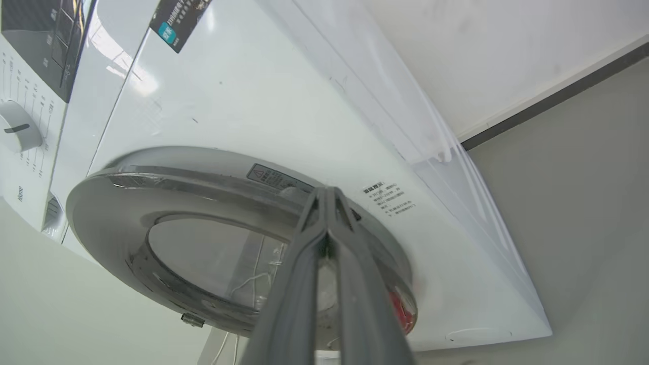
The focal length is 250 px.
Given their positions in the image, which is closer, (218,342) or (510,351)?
(510,351)

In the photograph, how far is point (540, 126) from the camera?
2.399ft

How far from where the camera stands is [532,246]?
0.568 meters

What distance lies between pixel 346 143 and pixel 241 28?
4.38 inches

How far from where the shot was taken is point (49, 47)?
202 mm

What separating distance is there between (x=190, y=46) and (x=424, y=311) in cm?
47.6

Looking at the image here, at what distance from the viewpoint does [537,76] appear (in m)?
0.691

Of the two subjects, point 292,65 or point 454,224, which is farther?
point 454,224

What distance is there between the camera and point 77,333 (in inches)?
33.77

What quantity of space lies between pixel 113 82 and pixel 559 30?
94.3 centimetres

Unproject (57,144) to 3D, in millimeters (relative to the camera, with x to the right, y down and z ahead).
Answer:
(-306, -40, 276)

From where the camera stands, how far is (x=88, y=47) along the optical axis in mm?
192

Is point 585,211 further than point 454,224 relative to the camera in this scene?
Yes

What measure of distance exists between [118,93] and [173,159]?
0.233ft

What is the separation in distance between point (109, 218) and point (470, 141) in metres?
0.972

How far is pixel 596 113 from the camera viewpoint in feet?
2.076

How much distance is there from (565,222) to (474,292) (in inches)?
15.66

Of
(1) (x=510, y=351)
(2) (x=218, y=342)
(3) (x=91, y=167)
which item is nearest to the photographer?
(3) (x=91, y=167)

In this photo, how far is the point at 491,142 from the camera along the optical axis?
82.9cm

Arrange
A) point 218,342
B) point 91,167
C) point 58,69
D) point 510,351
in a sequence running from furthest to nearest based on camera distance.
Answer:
1. point 218,342
2. point 510,351
3. point 91,167
4. point 58,69

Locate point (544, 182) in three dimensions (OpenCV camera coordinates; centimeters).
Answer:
(58.4, 1.0, 63.5)

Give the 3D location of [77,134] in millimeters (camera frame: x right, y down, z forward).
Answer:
(-262, -48, 258)

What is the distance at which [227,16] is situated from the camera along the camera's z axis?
0.527 feet
